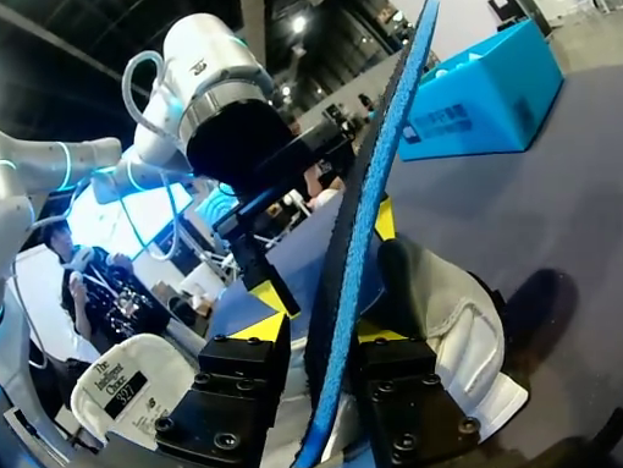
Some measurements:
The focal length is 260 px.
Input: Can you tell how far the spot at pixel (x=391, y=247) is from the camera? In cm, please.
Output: approx. 11.0 cm
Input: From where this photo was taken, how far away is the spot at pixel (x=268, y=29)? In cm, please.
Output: approx. 517.6 cm
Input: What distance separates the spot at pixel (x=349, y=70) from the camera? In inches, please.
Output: approx. 251.7 in
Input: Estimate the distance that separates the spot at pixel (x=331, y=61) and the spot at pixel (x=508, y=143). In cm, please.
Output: approx. 781.5 cm
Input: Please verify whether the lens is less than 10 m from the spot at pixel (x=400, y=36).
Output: yes
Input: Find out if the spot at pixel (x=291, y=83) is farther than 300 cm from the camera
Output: yes
